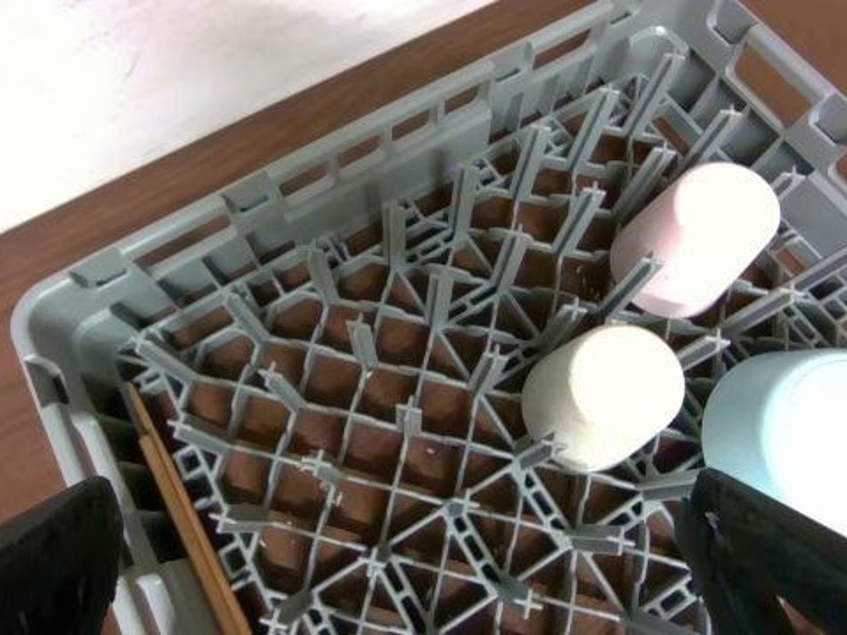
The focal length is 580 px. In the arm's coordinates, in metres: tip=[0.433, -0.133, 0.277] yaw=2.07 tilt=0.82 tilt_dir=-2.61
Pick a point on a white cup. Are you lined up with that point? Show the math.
White cup: at (602, 390)
Going straight down, the gripper lands at: (411, 545)
Error right in the picture ≈ 0.095 m
Error up in the picture ≈ 0.069 m
Picture right, in the arm's axes = (cos(yaw), sin(yaw)) = (cos(2.07), sin(2.07)) = (-0.479, 0.878)
Picture up, in the arm's axes = (-sin(yaw), cos(yaw)) = (-0.878, -0.479)
Move = error right · picture right + error up · picture up = 0.095 · (-0.479, 0.878) + 0.069 · (-0.878, -0.479) = (-0.106, 0.050) m
Target = tip + move = (0.433, -0.133) + (-0.106, 0.050) = (0.327, -0.083) m
Distance to move = √((-0.106)² + 0.050²) = 0.117 m
Lined up (within 0.02 m)? 0.117 ≥ 0.02, so no
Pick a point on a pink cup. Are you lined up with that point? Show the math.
Pink cup: at (704, 228)
Going straight down, the gripper lands at: (411, 545)
Error right in the picture ≈ 0.162 m
Error up in the picture ≈ 0.159 m
Picture right, in the arm's axes = (cos(yaw), sin(yaw)) = (cos(2.07), sin(2.07)) = (-0.479, 0.878)
Picture up, in the arm's axes = (-sin(yaw), cos(yaw)) = (-0.878, -0.479)
Move = error right · picture right + error up · picture up = 0.162 · (-0.479, 0.878) + 0.159 · (-0.878, -0.479) = (-0.217, 0.066) m
Target = tip + move = (0.433, -0.133) + (-0.217, 0.066) = (0.216, -0.067) m
Distance to move = √((-0.217)² + 0.066²) = 0.227 m
Lined up (within 0.02 m)? 0.227 ≥ 0.02, so no
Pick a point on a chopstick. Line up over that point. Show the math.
Chopstick: at (191, 530)
Going straight down, the gripper lands at: (411, 545)
Error right in the picture ≈ -0.130 m
Error up in the picture ≈ 0.007 m
Picture right, in the arm's axes = (cos(yaw), sin(yaw)) = (cos(2.07), sin(2.07)) = (-0.479, 0.878)
Picture up, in the arm's axes = (-sin(yaw), cos(yaw)) = (-0.878, -0.479)
Move = error right · picture right + error up · picture up = -0.130 · (-0.479, 0.878) + 0.007 · (-0.878, -0.479) = (0.056, -0.117) m
Target = tip + move = (0.433, -0.133) + (0.056, -0.117) = (0.489, -0.250) m
Distance to move = √(0.056² + (-0.117)²) = 0.130 m
Lined up before moving (within 0.02 m)? 0.130 ≥ 0.02, so no
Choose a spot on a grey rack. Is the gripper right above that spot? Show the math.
Grey rack: at (323, 316)
Going straight down, the gripper lands at: (411, 545)
Error right in the picture ≈ -0.059 m
Error up in the picture ≈ 0.146 m
Picture right, in the arm's axes = (cos(yaw), sin(yaw)) = (cos(2.07), sin(2.07)) = (-0.479, 0.878)
Picture up, in the arm's axes = (-sin(yaw), cos(yaw)) = (-0.878, -0.479)
Move = error right · picture right + error up · picture up = -0.059 · (-0.479, 0.878) + 0.146 · (-0.878, -0.479) = (-0.100, -0.122) m
Target = tip + move = (0.433, -0.133) + (-0.100, -0.122) = (0.333, -0.255) m
Distance to move = √((-0.100)² + (-0.122)²) = 0.158 m
Lined up (within 0.02 m)? 0.158 ≥ 0.02, so no
